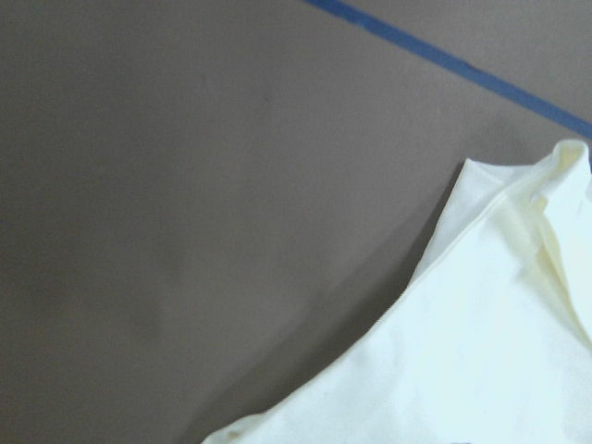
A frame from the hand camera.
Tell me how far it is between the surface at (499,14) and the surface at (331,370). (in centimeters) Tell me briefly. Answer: The real-world distance between the surface at (499,14) and the surface at (331,370) is approximately 23cm.
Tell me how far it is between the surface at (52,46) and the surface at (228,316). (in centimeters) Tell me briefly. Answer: The real-world distance between the surface at (52,46) and the surface at (228,316) is approximately 16cm.
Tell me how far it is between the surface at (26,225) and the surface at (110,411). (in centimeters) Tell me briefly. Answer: The real-world distance between the surface at (26,225) and the surface at (110,411) is approximately 10cm.
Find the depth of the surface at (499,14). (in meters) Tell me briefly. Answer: Seen from the camera, the surface at (499,14) lies at a depth of 0.26m.
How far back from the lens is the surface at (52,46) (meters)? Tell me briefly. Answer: The range from the camera to the surface at (52,46) is 0.22m.
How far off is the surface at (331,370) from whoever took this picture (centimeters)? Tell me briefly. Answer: The z-distance from the camera to the surface at (331,370) is 22cm.
